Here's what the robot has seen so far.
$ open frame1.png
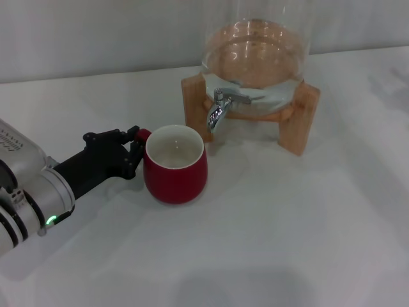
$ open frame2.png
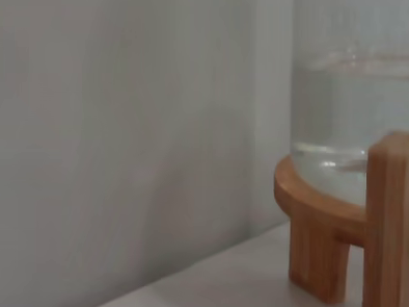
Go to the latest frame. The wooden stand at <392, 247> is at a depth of 242 mm.
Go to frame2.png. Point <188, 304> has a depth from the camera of 405 mm.
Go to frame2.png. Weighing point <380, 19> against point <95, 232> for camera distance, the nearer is point <380, 19>.
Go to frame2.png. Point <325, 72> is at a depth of 298 mm.
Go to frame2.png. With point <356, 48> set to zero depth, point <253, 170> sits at 188 mm.
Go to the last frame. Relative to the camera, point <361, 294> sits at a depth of 417 mm.
